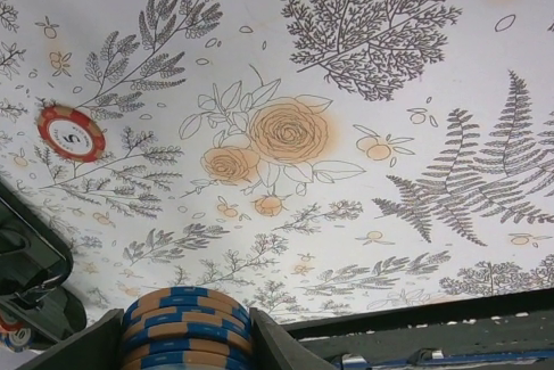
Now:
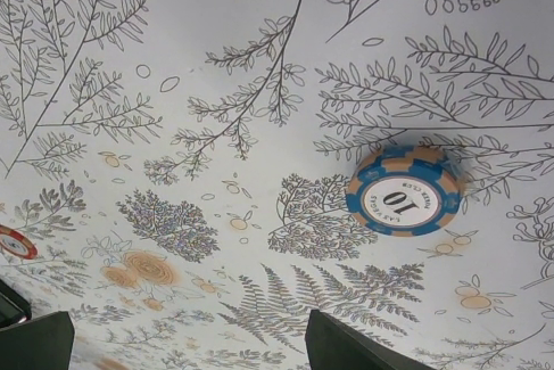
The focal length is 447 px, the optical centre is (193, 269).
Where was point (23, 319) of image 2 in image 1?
[62, 273]
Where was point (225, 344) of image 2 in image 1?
[359, 254]
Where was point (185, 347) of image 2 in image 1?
[290, 273]
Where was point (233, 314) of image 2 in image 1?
[400, 196]
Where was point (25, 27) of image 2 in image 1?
out of view
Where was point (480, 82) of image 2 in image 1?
out of view
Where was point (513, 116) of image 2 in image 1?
out of view
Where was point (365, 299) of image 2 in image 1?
out of view
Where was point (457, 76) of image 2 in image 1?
out of view
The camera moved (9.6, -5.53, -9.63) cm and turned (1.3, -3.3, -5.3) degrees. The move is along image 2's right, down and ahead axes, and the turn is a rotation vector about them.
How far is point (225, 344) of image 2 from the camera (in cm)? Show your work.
Same point in image 1: (359, 254)
Lens distortion: small
Without the rotation = (359, 254) rotated by (-1.3, 3.3, 5.3) degrees = (389, 281)
Parallax in x = 389 - 225 = 164 px
Pixels from centre = 389 - 193 = 196 px
Depth = (focal length * move right - pixels from centre * move ahead) / parallax = (447 * 9.6 - 196 * (-9.63)) / 164 = (4291.2 - (-1887.48)) / 164 = 6178.68 / 164 = 37.7 cm
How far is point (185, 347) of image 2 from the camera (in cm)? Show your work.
Same point in image 1: (290, 273)
Lens distortion: small
Without the rotation = (290, 273) rotated by (-1.3, 3.3, 5.3) degrees = (316, 294)
Parallax in x = 316 - 185 = 131 px
Pixels from centre = 316 - 193 = 123 px
Depth = (focal length * move right - pixels from centre * move ahead) / parallax = (447 * 9.6 - 123 * (-9.63)) / 131 = (4291.2 - (-1184.49)) / 131 = 5475.69 / 131 = 41.8 cm
